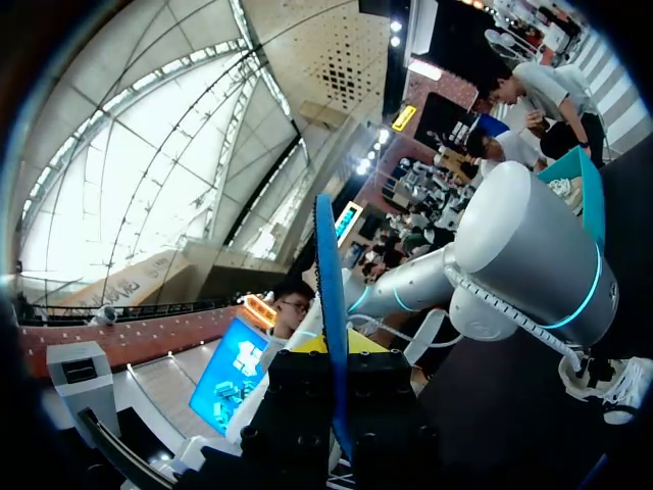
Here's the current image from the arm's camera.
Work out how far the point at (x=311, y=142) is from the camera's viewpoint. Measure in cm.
615.1 centimetres.
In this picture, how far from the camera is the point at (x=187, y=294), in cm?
420.2 centimetres.
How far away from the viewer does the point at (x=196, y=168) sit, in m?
3.678 metres.
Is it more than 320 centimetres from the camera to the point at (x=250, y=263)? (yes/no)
Yes.
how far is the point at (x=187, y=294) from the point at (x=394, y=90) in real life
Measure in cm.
807.7 centimetres.
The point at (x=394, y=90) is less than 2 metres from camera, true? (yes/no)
No.
